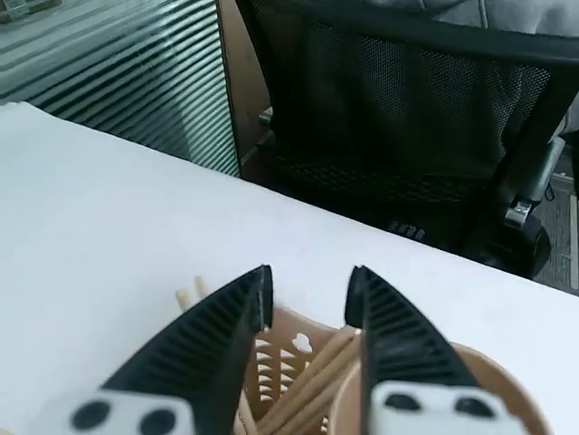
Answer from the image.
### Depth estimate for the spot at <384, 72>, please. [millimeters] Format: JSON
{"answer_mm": 547}

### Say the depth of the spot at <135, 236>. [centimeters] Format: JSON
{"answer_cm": 43.4}

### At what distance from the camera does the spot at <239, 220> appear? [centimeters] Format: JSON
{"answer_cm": 45.6}

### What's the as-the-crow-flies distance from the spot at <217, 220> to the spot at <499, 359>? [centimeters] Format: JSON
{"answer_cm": 30.7}

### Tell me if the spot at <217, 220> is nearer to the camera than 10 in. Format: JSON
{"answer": false}

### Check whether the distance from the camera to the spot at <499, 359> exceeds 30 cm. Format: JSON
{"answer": true}

